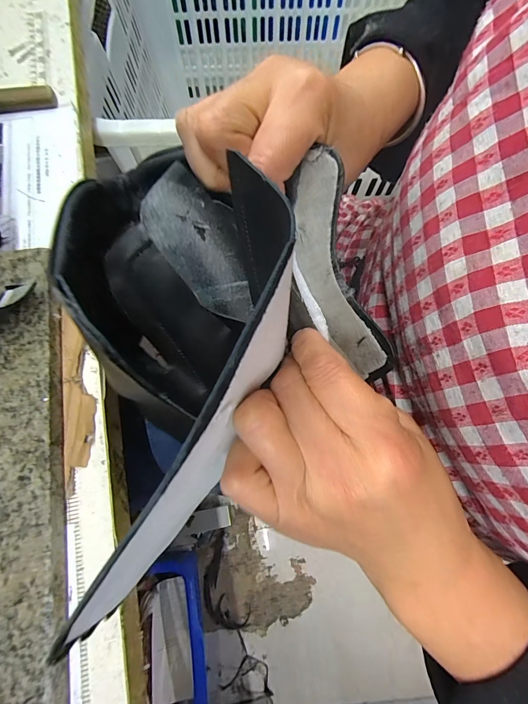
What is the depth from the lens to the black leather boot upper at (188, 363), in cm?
19.7
